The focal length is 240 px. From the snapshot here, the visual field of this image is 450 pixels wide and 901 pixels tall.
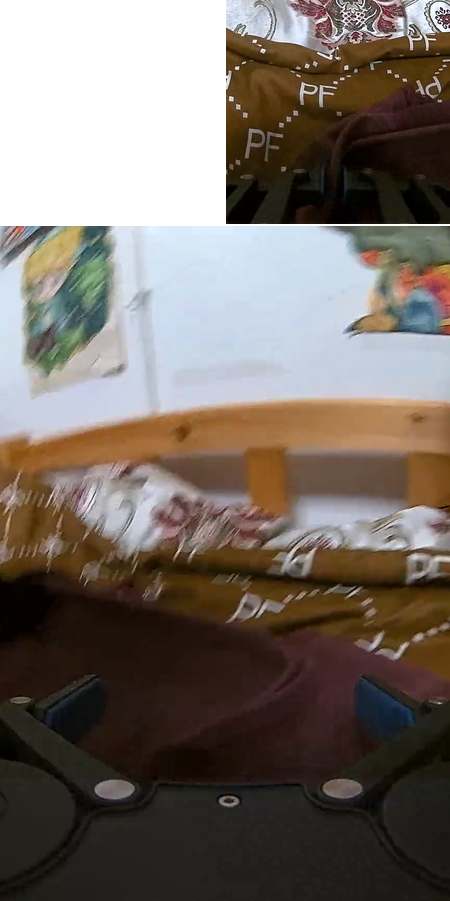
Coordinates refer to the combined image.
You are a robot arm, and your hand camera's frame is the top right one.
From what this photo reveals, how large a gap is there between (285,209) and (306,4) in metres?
0.262

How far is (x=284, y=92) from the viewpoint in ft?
0.704

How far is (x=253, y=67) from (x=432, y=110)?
0.166 meters

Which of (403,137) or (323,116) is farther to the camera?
(323,116)

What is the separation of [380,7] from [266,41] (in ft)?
0.554

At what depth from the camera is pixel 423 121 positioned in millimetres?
174

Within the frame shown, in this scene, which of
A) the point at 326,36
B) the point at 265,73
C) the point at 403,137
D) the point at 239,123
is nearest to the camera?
the point at 403,137

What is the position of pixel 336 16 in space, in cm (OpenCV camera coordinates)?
(-0.2, -12.4, 29.1)

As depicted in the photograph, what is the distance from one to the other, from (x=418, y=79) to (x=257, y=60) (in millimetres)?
156

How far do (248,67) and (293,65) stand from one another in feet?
0.144

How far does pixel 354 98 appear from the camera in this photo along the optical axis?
0.213 metres

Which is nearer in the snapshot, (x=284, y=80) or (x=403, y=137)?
(x=403, y=137)

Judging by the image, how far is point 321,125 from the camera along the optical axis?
0.694 feet

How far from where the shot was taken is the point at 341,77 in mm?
230

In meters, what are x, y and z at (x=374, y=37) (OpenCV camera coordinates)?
(0.047, -0.094, 0.291)

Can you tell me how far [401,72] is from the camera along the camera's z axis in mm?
229

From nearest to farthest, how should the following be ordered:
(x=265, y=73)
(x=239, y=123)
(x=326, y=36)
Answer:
(x=239, y=123)
(x=265, y=73)
(x=326, y=36)

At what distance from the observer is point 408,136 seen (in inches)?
6.52

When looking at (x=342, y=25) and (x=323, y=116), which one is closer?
(x=323, y=116)

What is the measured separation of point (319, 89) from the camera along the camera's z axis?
0.215 metres

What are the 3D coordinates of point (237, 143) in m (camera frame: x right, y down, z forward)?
(-0.084, 0.027, 0.188)

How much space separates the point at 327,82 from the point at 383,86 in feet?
0.174

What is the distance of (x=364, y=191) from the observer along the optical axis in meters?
0.092
